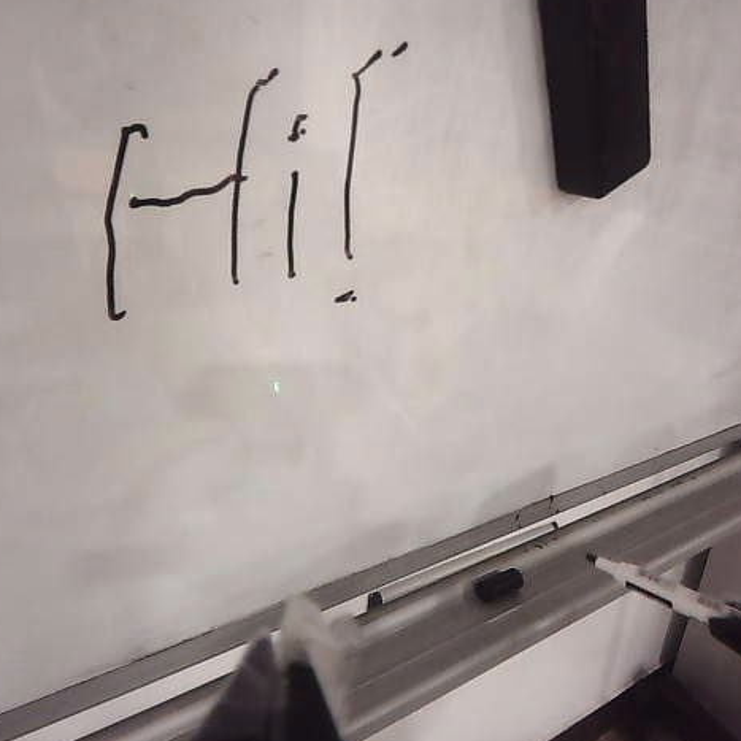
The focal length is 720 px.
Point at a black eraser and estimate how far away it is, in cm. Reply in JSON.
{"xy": [594, 29], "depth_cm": 35.0}
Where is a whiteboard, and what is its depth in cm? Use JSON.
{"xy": [72, 489], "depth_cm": 31.0}
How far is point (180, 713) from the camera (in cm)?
38.8
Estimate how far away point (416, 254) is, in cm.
37.5
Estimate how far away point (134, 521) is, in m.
0.34
